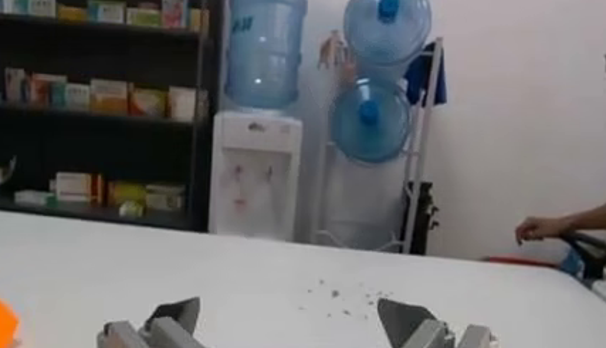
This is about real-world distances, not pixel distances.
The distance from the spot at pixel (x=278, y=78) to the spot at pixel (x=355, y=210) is 0.67 m.
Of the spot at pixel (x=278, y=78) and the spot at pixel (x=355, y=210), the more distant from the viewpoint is the spot at pixel (x=355, y=210).
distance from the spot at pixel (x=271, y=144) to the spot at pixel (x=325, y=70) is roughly 0.35 m
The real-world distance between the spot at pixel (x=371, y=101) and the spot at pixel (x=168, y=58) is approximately 0.88 m.
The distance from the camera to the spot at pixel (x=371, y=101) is 1.44 m.
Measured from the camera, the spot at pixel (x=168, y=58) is 1.84 m away.
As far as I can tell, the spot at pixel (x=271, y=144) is 1.55 m from the camera.
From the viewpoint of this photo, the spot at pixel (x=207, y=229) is 1.79 m away.
